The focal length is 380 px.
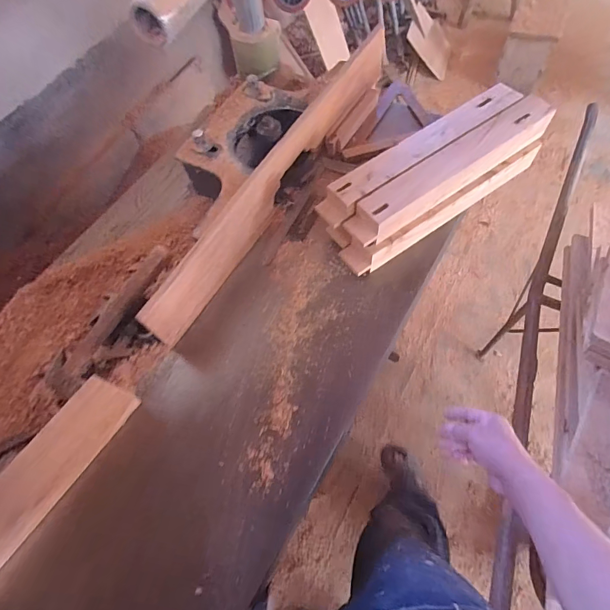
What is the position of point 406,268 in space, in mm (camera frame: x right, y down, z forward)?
(191, -69, 719)

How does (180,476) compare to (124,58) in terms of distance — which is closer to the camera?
(180,476)

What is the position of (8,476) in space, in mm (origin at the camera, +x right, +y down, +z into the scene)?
(-389, 225, 499)

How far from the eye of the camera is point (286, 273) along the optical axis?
0.743 metres

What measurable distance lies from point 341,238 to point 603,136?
1813 millimetres

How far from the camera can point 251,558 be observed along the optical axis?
53.2 cm

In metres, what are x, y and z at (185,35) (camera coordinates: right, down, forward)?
(-0.494, -1.113, 1.568)

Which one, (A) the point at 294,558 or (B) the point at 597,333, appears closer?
(B) the point at 597,333

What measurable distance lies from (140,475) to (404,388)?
1033mm

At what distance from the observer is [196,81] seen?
5.487ft

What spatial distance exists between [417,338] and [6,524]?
51.70 inches

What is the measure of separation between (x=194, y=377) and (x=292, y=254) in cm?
29.9

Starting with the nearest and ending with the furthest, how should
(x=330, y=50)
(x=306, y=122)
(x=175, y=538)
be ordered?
(x=175, y=538) < (x=306, y=122) < (x=330, y=50)

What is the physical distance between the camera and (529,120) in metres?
0.714

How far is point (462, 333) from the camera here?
1.515 metres

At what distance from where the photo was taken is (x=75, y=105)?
137.2cm

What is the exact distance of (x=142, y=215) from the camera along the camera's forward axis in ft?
2.868

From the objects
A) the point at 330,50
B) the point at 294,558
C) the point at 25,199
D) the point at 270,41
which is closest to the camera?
the point at 270,41

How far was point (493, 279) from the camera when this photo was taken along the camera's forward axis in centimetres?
159.4

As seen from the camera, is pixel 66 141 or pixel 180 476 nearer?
pixel 180 476

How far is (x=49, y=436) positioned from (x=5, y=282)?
1022 mm

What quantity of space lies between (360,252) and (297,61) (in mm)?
1573

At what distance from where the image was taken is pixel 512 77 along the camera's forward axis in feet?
6.272
